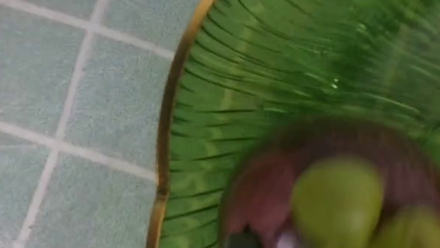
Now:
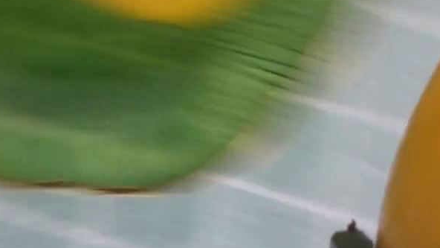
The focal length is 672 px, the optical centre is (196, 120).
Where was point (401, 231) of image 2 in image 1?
moved
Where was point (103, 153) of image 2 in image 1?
out of view
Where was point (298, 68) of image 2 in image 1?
out of view
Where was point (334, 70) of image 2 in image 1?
out of view
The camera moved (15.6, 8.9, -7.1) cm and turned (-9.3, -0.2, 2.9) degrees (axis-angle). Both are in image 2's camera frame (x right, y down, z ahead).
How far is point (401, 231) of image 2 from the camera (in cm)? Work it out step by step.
Match in image 1: it moved, so can't triangulate
Depth by eye ≈ 9.4 cm
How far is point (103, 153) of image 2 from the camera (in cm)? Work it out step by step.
Match in image 1: out of view, so can't triangulate
Depth by eye ≈ 28.2 cm
